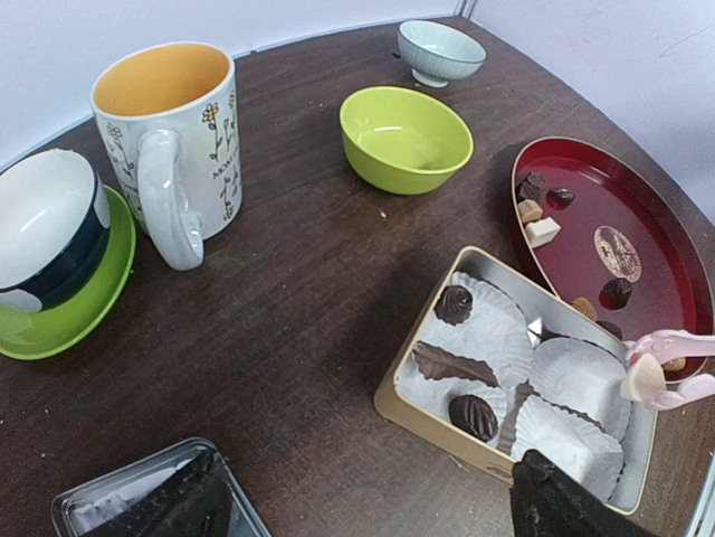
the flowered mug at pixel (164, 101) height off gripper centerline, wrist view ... Up by 0.11m
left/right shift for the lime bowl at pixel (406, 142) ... Right by 0.03m
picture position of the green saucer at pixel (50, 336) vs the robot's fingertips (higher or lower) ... Higher
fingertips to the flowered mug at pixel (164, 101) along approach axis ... 0.17m
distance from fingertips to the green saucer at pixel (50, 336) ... 0.24m
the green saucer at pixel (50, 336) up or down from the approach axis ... Down
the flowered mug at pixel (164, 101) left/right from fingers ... Left by 0.14m
